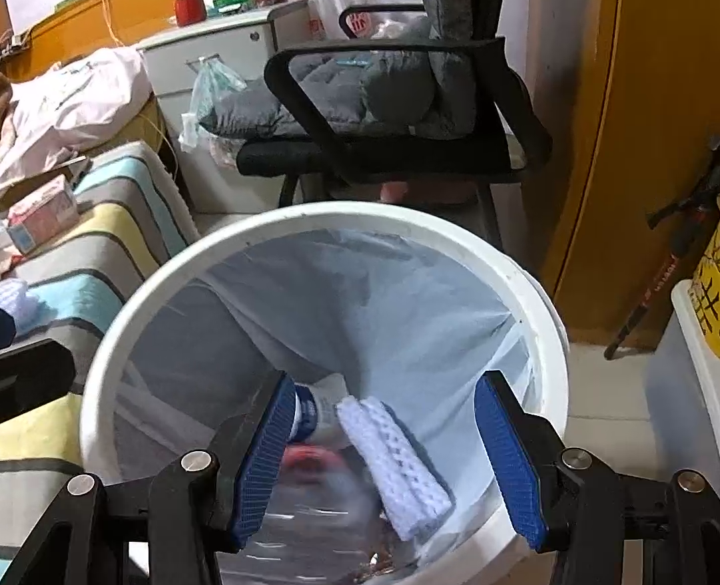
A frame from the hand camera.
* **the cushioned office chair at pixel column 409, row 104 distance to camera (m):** 0.50
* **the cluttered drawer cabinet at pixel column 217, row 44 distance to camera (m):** 0.77
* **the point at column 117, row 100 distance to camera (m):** 0.83
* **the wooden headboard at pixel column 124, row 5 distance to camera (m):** 1.03
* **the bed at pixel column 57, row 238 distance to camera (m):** 0.29
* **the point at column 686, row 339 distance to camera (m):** 0.46
